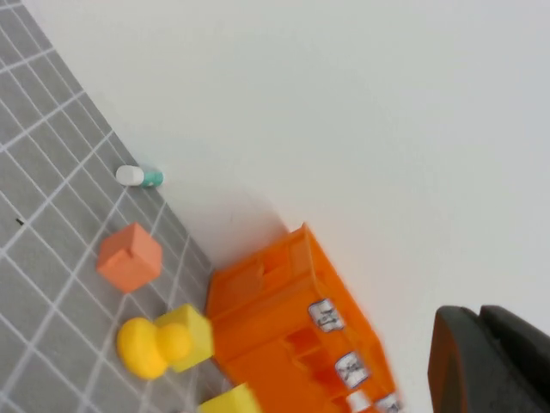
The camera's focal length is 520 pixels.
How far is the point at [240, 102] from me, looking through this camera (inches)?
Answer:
22.0 in
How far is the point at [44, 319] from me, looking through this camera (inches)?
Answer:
13.0 in
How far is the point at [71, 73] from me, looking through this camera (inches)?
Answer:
21.3 in
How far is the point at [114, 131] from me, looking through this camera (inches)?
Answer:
22.5 in
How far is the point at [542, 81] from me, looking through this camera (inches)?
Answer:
21.7 in
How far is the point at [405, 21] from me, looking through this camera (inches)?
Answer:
20.7 in
